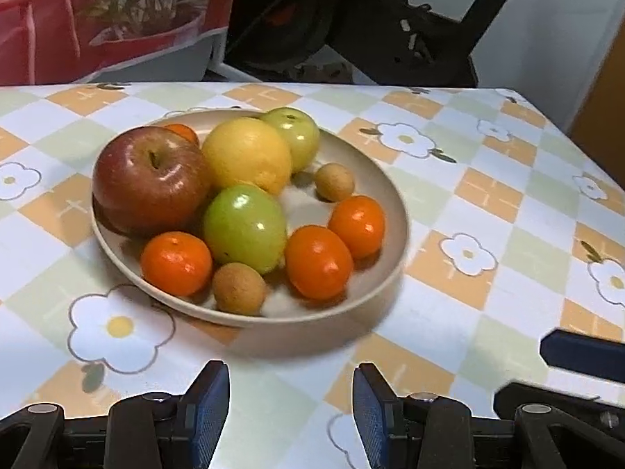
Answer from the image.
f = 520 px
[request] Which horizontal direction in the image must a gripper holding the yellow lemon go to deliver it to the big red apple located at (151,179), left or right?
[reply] left
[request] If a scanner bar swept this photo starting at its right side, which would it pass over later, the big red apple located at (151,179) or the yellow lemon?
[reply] the big red apple
